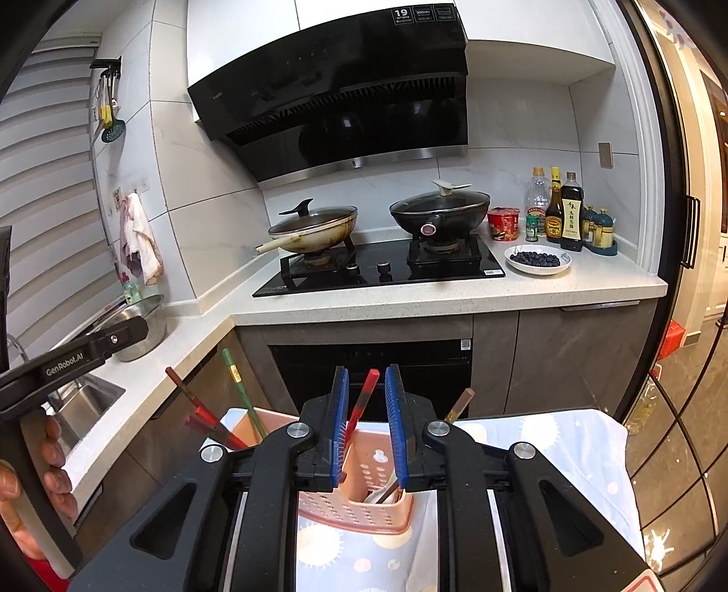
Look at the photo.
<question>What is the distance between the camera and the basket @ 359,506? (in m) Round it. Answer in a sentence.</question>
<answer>The camera is 0.22 m from the basket @ 359,506.</answer>
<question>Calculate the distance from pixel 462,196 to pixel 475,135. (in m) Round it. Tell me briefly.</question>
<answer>0.41 m</answer>
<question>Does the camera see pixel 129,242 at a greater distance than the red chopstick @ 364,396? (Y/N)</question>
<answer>Y</answer>
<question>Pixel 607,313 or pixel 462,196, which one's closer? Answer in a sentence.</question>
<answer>Pretty sure it's pixel 607,313.</answer>
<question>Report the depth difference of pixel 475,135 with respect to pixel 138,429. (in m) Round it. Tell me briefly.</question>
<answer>Roughly 0.49 m farther from the camera.</answer>
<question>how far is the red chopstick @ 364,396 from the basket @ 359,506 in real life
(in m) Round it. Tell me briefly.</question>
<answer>Just about 0.11 m.</answer>
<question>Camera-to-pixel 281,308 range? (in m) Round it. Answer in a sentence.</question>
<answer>Pixel 281,308 sits about 0.74 m away.</answer>
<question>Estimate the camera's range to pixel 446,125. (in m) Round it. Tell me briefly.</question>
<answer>0.81 m.</answer>
